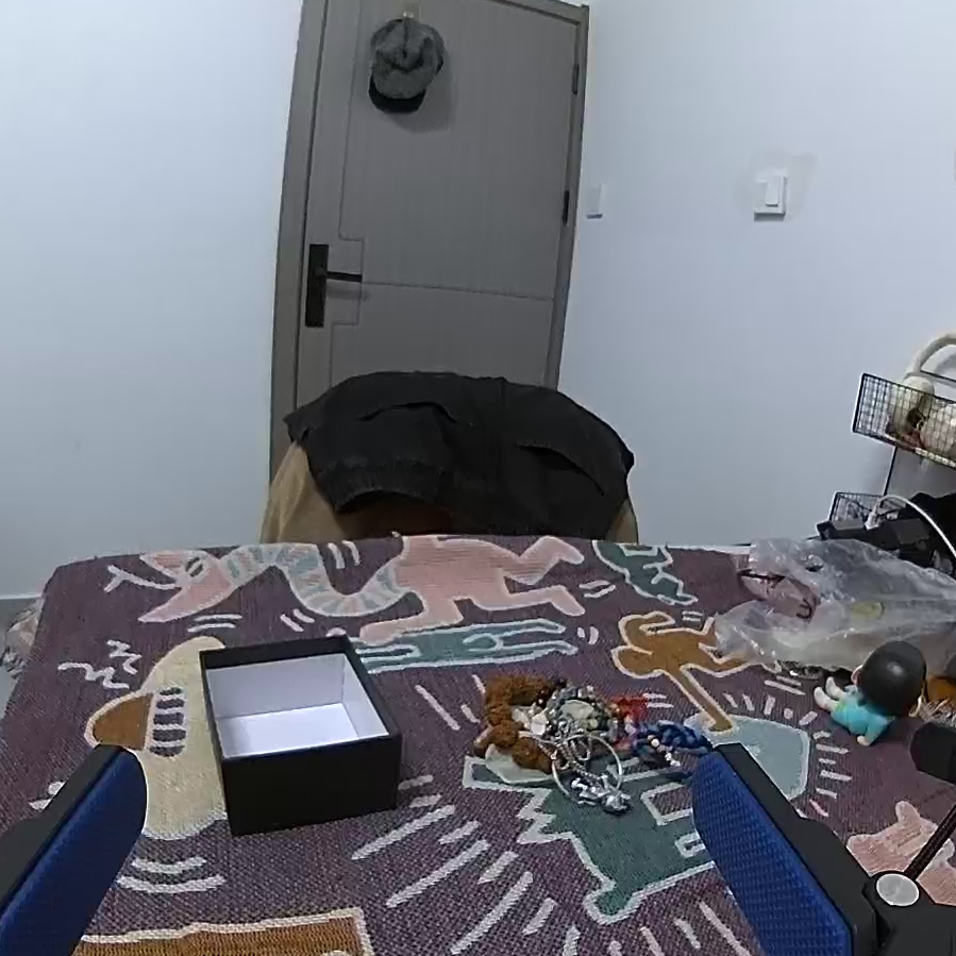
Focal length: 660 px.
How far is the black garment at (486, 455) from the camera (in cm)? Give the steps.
Actual size ≈ 48.0 cm
Edge pixels: (292, 437), (628, 469)
Apparent size = √((628 − 292)² + (469 − 437)²) = 338 px
Distance from the camera = focal length × actual size / apparent size = 660 × 48.0 / 338 = 93.7 cm
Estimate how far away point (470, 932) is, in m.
0.296
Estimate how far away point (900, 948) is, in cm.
5.2
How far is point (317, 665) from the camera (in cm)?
44.9
